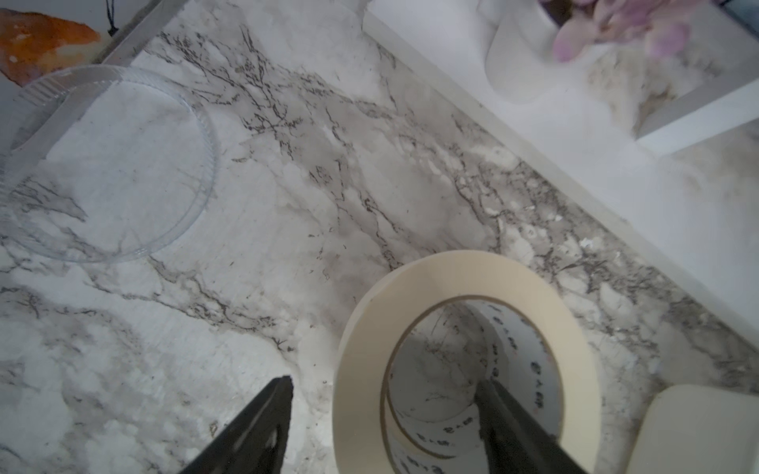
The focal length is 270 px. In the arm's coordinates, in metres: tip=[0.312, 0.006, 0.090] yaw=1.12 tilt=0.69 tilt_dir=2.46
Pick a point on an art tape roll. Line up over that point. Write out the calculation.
Art tape roll: at (539, 351)
Spot straight below the gripper: (379, 384)
Offset right in the image: about 0.076 m
Offset up in the image: about 0.008 m
Image right, in the arm's axes = (cos(yaw), sin(yaw)) = (cos(1.12), sin(1.12)) = (0.436, 0.900)
Image up, in the arm's axes = (-sin(yaw), cos(yaw)) = (-0.900, 0.436)
Move = offset right * image right + offset up * image up = 0.076 * (0.436, 0.900) + 0.008 * (-0.900, 0.436) = (0.026, 0.072) m
Target = tip + move = (0.312, 0.006) + (0.026, 0.072) = (0.338, 0.078) m
Distance to move = sqrt(0.026^2 + 0.072^2) = 0.077 m
Lined up to begin with (within 0.02 m)? 0.077 >= 0.02, so no
